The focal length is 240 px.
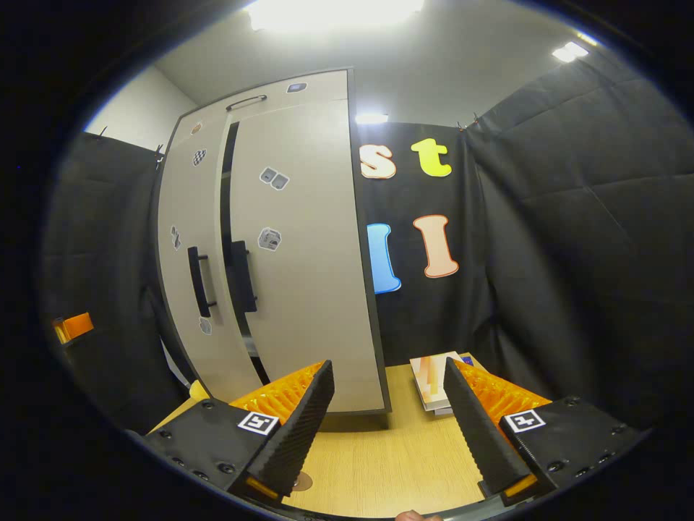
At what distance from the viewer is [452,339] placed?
0.947 metres

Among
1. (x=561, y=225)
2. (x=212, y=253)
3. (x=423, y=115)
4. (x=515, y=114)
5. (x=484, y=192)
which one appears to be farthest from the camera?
(x=423, y=115)

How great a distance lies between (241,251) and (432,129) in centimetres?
128.6

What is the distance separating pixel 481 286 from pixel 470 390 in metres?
1.019

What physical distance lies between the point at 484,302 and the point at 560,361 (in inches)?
19.72

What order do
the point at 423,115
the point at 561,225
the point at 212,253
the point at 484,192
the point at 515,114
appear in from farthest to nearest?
the point at 423,115, the point at 484,192, the point at 515,114, the point at 561,225, the point at 212,253

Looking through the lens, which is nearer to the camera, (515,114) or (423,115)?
(515,114)

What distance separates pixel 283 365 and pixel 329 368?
33.2 cm

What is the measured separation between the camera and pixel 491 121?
0.767 meters

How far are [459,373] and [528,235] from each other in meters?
0.840

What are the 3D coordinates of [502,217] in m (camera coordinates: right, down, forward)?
(0.656, -0.218, 0.803)

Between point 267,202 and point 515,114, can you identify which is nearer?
point 267,202

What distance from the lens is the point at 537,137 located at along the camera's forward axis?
0.510m

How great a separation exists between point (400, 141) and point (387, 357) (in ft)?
3.948

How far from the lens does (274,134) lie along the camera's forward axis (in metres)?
0.388

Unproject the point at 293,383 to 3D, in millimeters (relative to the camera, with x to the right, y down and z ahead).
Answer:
(-34, 79, 113)

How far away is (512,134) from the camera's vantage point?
64.5 cm

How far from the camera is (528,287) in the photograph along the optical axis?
2.147 feet

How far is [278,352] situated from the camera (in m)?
0.409

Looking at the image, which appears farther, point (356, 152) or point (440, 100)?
point (440, 100)

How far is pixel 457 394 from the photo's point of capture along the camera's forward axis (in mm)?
96

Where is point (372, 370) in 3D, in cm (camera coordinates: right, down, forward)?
(4.5, 25.9, 42.8)

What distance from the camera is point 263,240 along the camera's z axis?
0.397 metres
